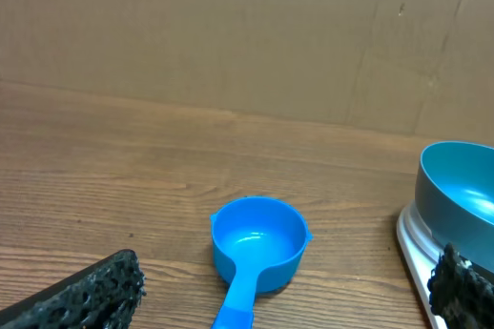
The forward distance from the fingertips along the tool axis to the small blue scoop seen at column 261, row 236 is 179 mm.
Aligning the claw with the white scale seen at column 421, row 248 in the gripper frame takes 131 mm right and 151 mm down.
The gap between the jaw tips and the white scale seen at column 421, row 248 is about 264 mm.
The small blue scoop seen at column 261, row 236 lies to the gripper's left.
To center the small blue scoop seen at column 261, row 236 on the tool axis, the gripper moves 33 mm left and 140 mm down.
